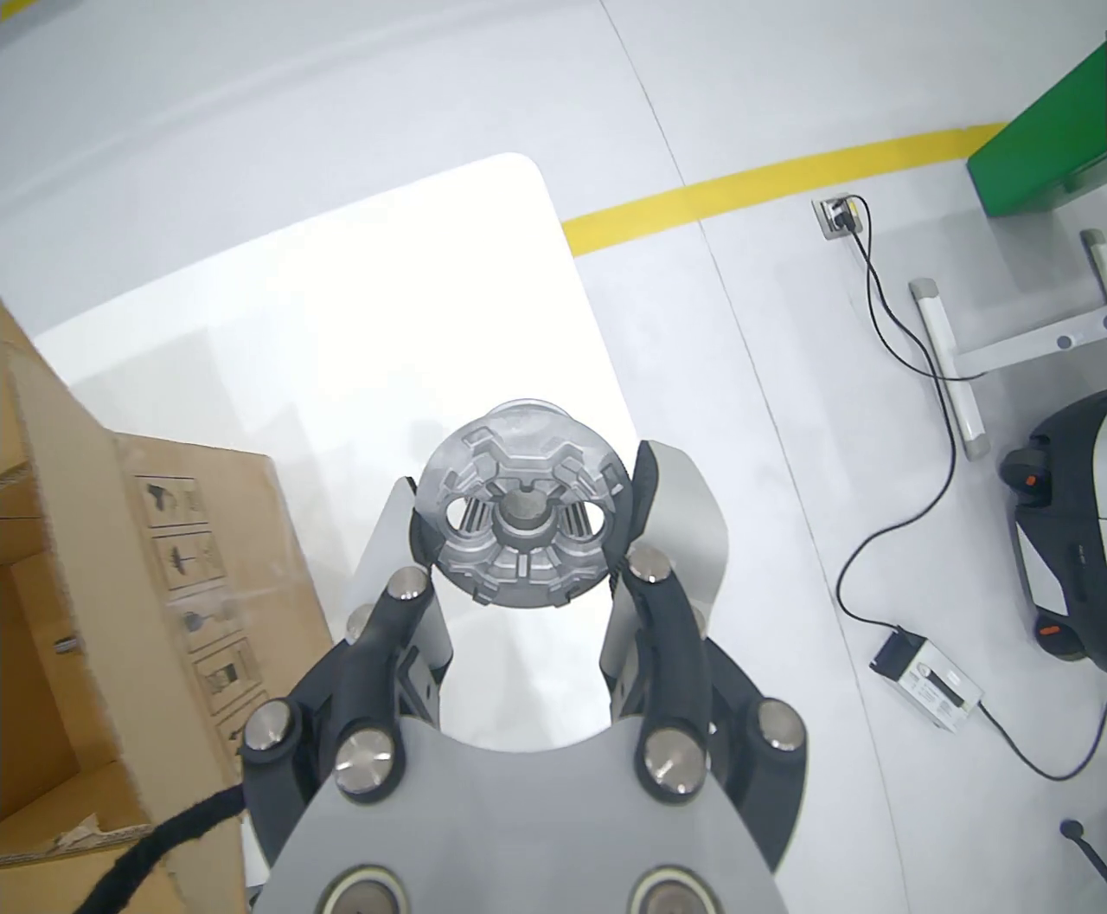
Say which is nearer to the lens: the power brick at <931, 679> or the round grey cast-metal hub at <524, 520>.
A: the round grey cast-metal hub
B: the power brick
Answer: A: the round grey cast-metal hub
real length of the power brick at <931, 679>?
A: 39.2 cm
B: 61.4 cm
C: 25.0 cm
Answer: C: 25.0 cm
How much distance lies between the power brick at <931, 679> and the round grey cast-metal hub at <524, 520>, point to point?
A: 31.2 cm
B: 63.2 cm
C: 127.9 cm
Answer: C: 127.9 cm
